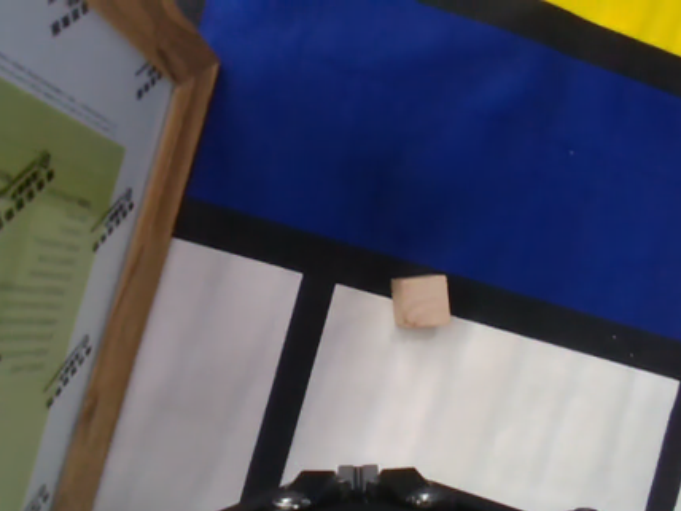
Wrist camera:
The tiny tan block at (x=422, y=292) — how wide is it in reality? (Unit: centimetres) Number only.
3.4
